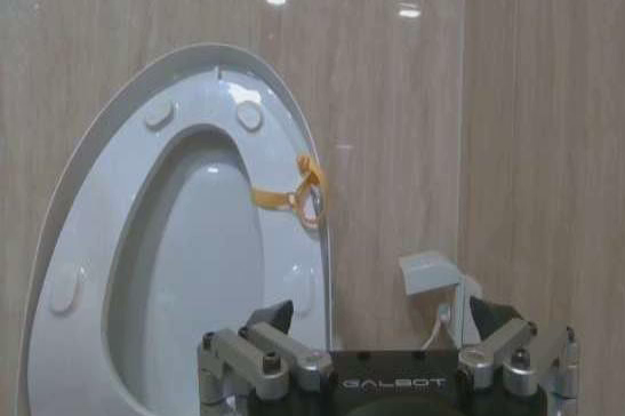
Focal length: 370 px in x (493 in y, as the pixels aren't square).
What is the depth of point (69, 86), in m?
0.782
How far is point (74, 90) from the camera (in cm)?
78.2
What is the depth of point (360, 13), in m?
0.823
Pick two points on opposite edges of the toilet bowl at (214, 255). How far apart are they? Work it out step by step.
True span ≈ 35.7 cm
Edge pixels: (37, 255), (328, 255)
Span in the image = 328 - 37 = 291 px
